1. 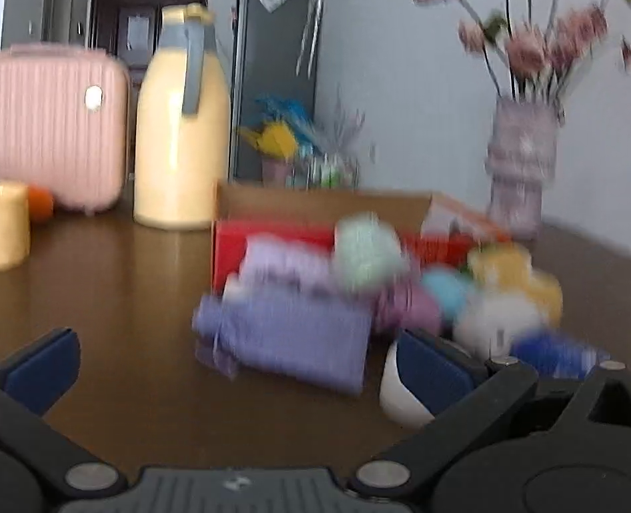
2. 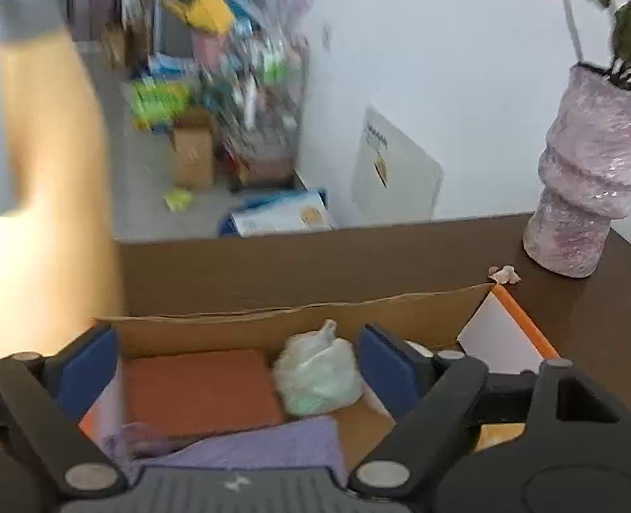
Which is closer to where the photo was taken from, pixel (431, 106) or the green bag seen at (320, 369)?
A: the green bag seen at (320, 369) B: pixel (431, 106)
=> A: the green bag seen at (320, 369)
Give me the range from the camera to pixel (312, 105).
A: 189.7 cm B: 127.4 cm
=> A: 189.7 cm
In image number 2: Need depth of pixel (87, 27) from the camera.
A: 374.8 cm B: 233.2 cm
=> A: 374.8 cm
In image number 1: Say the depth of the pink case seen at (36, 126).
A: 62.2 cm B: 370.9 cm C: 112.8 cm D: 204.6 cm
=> A: 62.2 cm
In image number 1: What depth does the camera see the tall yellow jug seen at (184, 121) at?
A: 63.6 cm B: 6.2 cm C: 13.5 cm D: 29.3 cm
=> A: 63.6 cm
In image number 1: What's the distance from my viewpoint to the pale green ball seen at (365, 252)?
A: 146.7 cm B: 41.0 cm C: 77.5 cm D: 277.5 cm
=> B: 41.0 cm
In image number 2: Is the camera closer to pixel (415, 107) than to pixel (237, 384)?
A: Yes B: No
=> B: No
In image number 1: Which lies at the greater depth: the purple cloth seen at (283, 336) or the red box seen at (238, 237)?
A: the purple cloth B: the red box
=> B: the red box
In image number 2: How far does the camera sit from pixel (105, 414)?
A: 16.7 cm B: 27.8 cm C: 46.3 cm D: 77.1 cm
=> B: 27.8 cm
